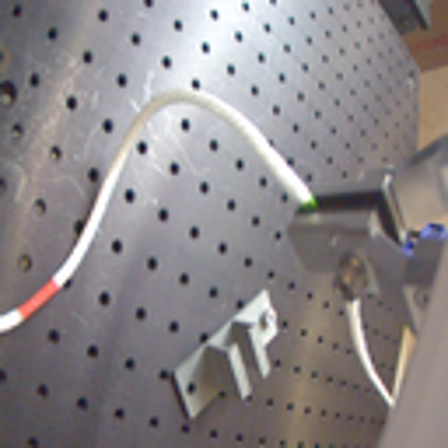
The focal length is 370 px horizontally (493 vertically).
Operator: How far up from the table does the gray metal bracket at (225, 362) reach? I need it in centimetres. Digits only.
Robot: 2.9
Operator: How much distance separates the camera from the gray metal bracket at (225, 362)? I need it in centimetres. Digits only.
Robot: 23.1
